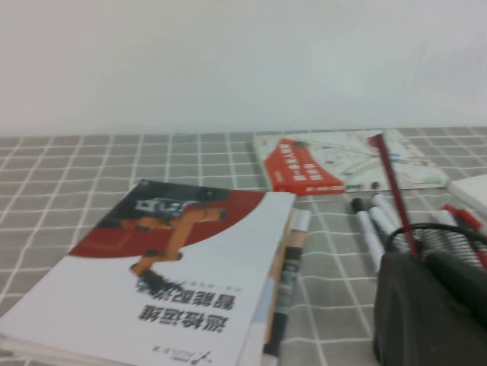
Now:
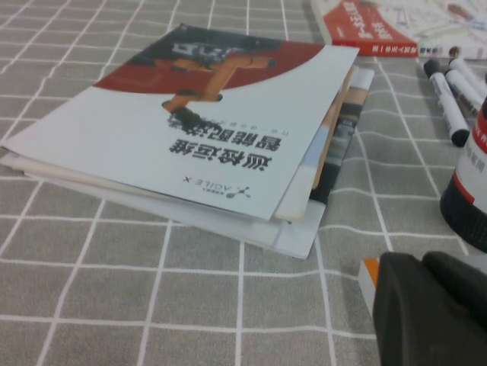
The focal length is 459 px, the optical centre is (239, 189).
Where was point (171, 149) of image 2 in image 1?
[140, 317]
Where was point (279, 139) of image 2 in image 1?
[233, 297]
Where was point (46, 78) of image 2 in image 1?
[25, 248]
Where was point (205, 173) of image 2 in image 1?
[171, 340]
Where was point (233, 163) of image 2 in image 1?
[195, 327]
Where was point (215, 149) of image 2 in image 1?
[179, 313]
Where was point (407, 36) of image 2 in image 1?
[334, 176]
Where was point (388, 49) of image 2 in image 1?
[319, 188]
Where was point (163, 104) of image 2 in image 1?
[131, 268]
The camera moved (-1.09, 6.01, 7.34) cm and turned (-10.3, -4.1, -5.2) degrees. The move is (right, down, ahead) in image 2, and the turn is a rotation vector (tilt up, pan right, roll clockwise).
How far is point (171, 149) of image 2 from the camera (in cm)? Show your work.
In image 1: (140, 317)
Lens distortion: small
With the camera's turn undone = (140, 317) rotated by (10.3, 4.1, 5.2) degrees = (169, 223)
Disparity in y = 223 - 149 = 74 px
Pixels from centre = 223 - 189 = 34 px
Depth = (focal length * move down - pixels from centre * move ahead) / disparity = (459 * 6.01 - 34 * 7.34) / 74 = (2758.59 - 249.56) / 74 = 2509.03 / 74 = 33.9 cm
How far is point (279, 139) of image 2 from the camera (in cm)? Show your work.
In image 1: (233, 297)
Lens distortion: small
With the camera's turn undone = (233, 297) rotated by (10.3, 4.1, 5.2) degrees = (260, 213)
Disparity in y = 213 - 139 = 74 px
Pixels from centre = 213 - 189 = 24 px
Depth = (focal length * move down - pixels from centre * move ahead) / disparity = (459 * 6.01 - 24 * 7.34) / 74 = (2758.59 - 176.16) / 74 = 2582.43 / 74 = 34.9 cm
